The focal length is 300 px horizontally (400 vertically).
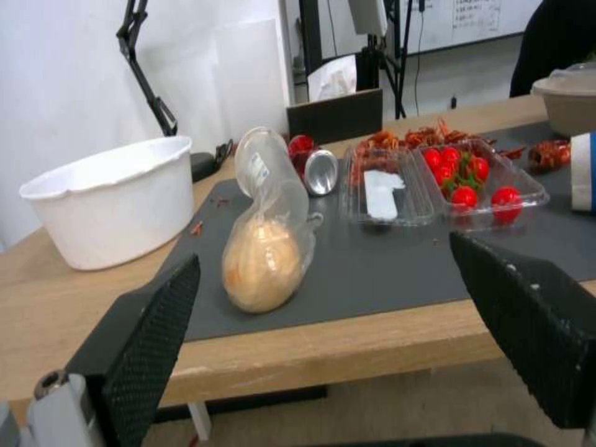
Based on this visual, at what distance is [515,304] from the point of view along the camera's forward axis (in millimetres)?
85

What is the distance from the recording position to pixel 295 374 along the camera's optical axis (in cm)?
23.3

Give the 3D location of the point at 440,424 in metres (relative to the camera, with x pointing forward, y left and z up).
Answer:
(1.035, -0.491, -0.510)

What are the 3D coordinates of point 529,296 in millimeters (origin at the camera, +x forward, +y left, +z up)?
(80, -62, -14)

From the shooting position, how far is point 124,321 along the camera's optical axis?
0.261 ft

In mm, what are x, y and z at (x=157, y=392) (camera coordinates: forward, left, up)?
(85, 40, -35)

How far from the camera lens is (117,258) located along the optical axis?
0.403 metres

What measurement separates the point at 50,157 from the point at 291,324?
3.092 ft

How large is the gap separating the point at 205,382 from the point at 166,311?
168mm

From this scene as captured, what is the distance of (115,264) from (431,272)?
39.0 cm

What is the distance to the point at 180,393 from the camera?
0.795 ft

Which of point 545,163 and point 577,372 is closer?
point 577,372

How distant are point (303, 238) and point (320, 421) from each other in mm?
970

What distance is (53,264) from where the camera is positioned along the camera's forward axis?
44.9 centimetres

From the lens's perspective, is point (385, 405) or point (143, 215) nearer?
point (143, 215)

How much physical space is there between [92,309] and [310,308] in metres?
0.253

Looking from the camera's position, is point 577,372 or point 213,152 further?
point 213,152

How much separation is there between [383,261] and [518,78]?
2037mm

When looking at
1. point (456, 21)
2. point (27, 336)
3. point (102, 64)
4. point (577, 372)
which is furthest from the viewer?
point (456, 21)

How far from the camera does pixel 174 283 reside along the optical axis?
0.098m

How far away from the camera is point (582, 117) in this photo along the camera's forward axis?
464mm

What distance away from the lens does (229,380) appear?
9.34 inches

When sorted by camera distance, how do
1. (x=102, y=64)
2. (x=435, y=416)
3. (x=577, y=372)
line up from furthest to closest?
(x=435, y=416) → (x=102, y=64) → (x=577, y=372)
